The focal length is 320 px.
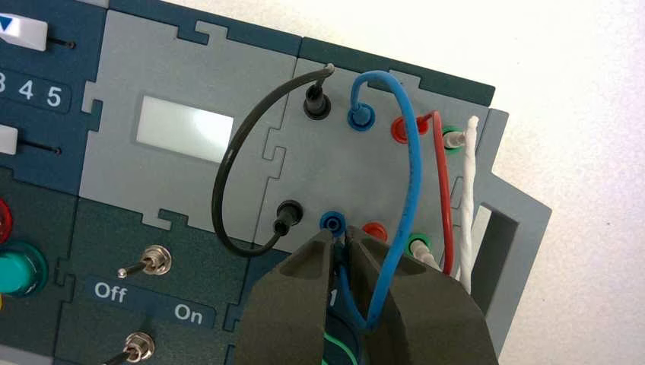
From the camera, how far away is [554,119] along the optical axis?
9.47 inches

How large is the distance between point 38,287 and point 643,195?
413 mm

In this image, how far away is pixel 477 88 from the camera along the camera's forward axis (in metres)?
0.158

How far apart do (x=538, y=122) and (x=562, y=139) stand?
22 millimetres

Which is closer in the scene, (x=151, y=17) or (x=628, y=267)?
(x=151, y=17)

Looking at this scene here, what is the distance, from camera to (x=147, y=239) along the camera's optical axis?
175mm

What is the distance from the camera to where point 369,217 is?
0.168m

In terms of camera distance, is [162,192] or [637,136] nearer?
[162,192]

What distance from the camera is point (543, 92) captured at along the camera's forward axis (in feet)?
0.781

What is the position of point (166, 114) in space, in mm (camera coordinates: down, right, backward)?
(-36, -78, -166)

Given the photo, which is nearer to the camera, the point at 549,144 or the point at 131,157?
the point at 131,157

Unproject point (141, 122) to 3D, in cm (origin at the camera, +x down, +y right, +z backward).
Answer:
(-3.2, -9.2, -16.7)

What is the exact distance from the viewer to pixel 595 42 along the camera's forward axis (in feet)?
0.759

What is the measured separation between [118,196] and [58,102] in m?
0.057

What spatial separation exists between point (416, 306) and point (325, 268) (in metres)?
0.029

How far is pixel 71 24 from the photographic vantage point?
0.162 meters

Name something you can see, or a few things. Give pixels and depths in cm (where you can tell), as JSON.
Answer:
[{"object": "grey panel", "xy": [345, 179], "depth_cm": 16.6}, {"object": "little window", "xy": [184, 128]}, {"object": "black wire", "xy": [222, 179]}, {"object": "red wire", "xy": [445, 191]}, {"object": "white wire", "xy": [467, 191]}, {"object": "grey handle", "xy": [505, 243], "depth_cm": 17.0}]

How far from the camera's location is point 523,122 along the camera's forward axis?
0.242m
